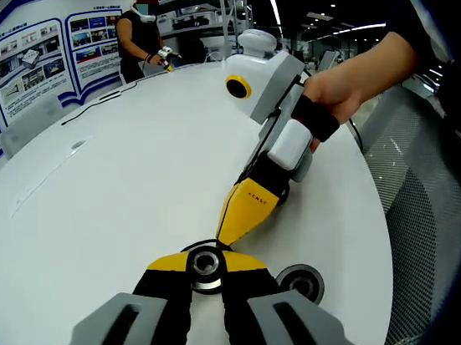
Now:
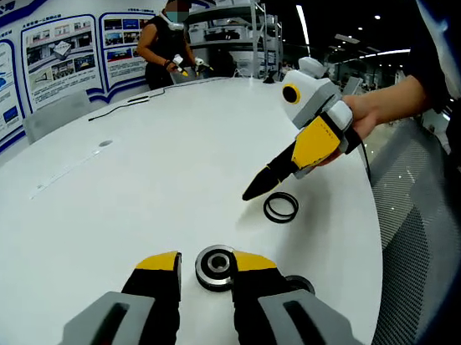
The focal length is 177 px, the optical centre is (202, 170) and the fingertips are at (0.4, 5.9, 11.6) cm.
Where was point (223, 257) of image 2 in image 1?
[211, 256]
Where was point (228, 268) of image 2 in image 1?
[217, 269]
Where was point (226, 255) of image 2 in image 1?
[214, 253]
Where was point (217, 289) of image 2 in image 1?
[206, 292]
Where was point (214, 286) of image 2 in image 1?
[202, 290]
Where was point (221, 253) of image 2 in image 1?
[207, 251]
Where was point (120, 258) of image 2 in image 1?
[111, 262]
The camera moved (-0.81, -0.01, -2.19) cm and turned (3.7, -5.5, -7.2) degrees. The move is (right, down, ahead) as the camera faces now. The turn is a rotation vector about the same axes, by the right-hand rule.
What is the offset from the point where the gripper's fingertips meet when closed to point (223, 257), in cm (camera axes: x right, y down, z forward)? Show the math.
In image 1: (211, 256)
Lens distortion: small
With the camera's turn undone = (211, 256) rotated by (-3.7, 5.5, 7.2) degrees = (217, 273)
Parallax in y = 273 - 257 = 16 px
Pixels from centre = 273 - 170 = 103 px
Depth = (focal length · move down - pixels from centre · move ahead) / parallax = (177 · (-0.01) - 103 · (-2.19)) / 16 = (-1.77 - (-225.57)) / 16 = 223.8 / 16 = 14.0 cm
Right of the camera ≈ 1.9 cm
Down from the camera ≈ 7.6 cm
Offset = (right, down, depth) - fingertips = (1.9, 7.6, 14.0) - (0.4, 5.9, 11.6) = (1.5, 1.7, 2.4) cm
Would closing now pinch that exact spot? no
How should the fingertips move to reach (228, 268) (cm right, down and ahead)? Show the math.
In image 1: (217, 269)
Lens distortion: large, but it has little effect on this depth
With the camera's turn undone = (217, 269) rotated by (-3.7, 5.5, 7.2) degrees = (221, 288)
Parallax in y = 288 - 268 = 20 px
Pixels from centre = 288 - 170 = 118 px
Depth = (focal length · move down - pixels from centre · move ahead) / parallax = (177 · (-0.01) - 118 · (-2.19)) / 20 = (-1.77 - (-258.42)) / 20 = 256.65 / 20 = 12.8 cm
Right of the camera ≈ 2.2 cm
Down from the camera ≈ 8.0 cm
Offset = (right, down, depth) - fingertips = (2.2, 8.0, 12.8) - (0.4, 5.9, 11.6) = (1.8, 2.1, 1.2) cm
Would closing now pinch that exact spot? no
